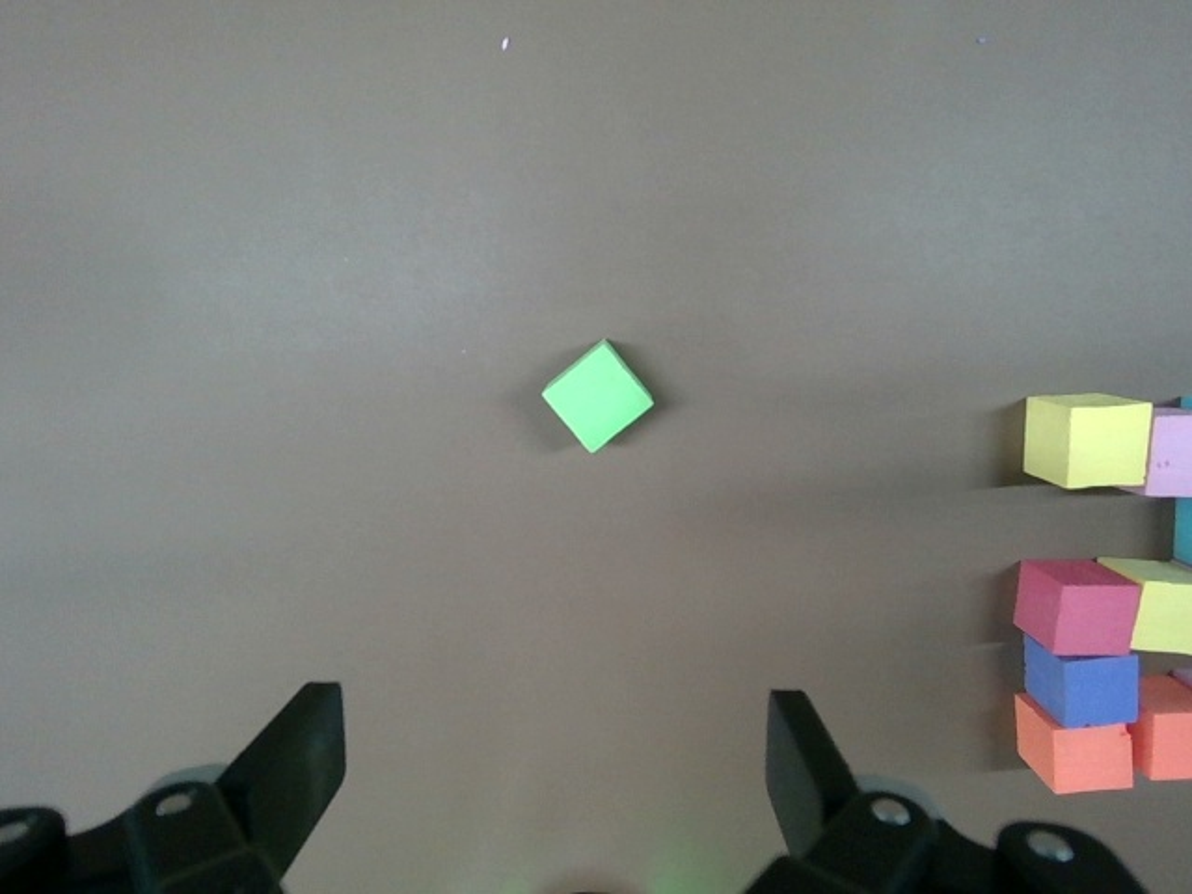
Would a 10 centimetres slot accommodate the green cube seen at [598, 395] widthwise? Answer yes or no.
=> Yes.
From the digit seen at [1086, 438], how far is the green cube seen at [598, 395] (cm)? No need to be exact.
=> 36 centimetres.
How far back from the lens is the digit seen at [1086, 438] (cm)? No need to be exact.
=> 53 centimetres.
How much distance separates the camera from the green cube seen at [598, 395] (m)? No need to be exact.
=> 0.54 metres.
